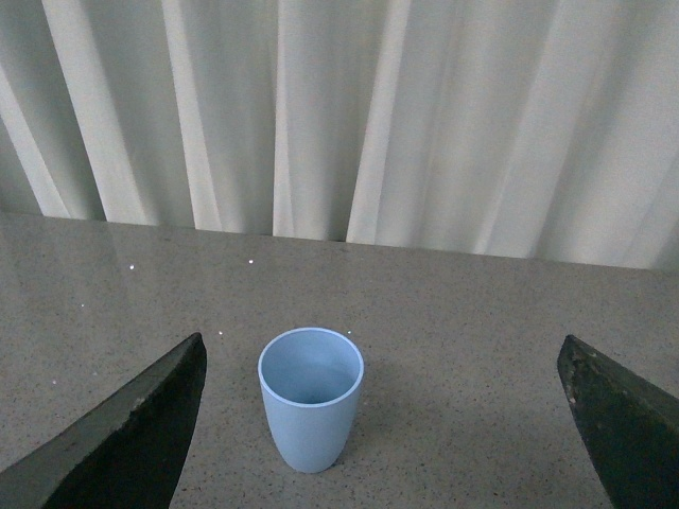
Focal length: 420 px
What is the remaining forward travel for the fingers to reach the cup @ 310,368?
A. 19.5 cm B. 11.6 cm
A. 19.5 cm
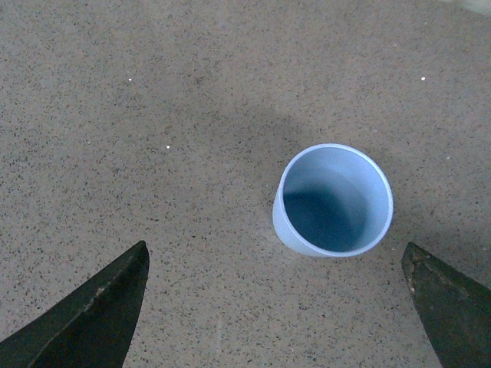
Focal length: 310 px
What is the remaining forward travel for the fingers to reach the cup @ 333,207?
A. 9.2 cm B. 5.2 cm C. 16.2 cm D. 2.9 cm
C. 16.2 cm
